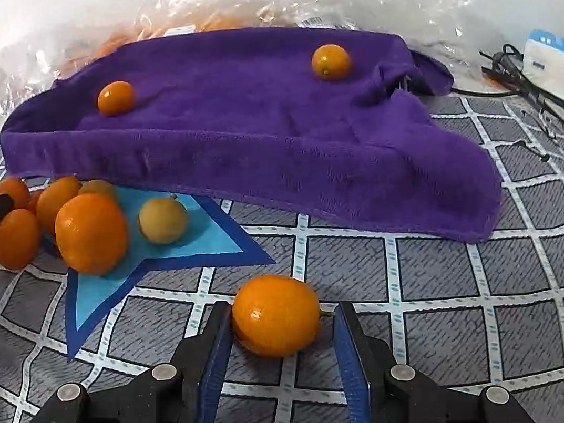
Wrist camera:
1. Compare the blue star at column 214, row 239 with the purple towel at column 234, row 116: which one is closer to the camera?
the blue star
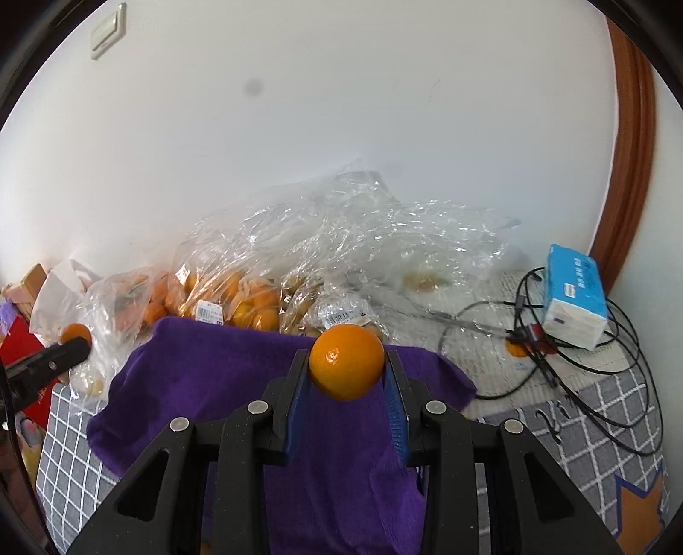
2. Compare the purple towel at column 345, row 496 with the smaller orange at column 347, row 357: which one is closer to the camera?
the smaller orange
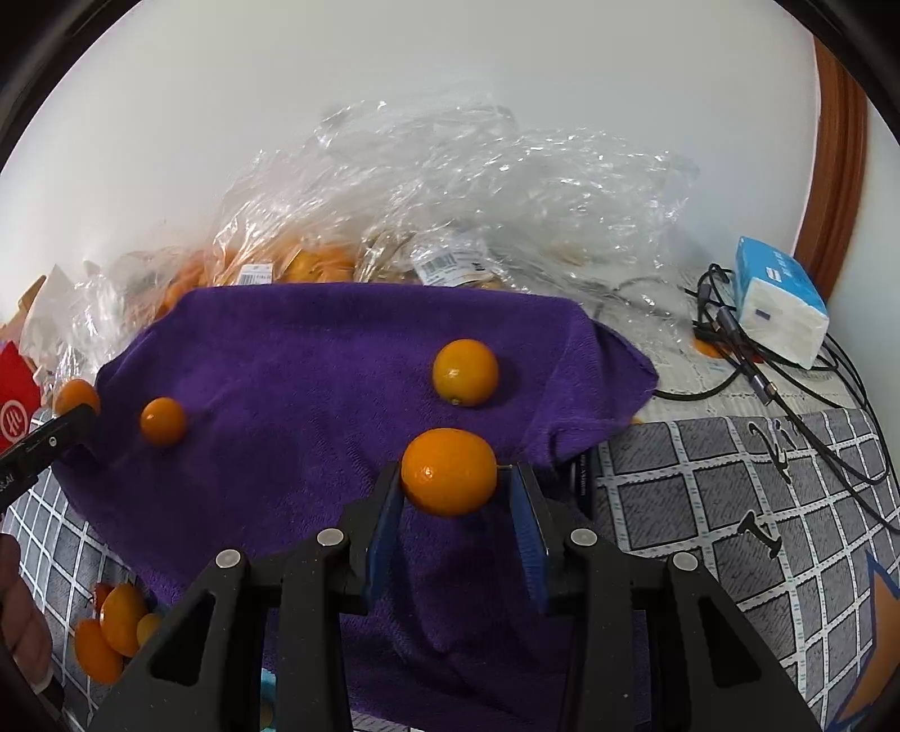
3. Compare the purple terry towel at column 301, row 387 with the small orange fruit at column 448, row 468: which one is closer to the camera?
the small orange fruit
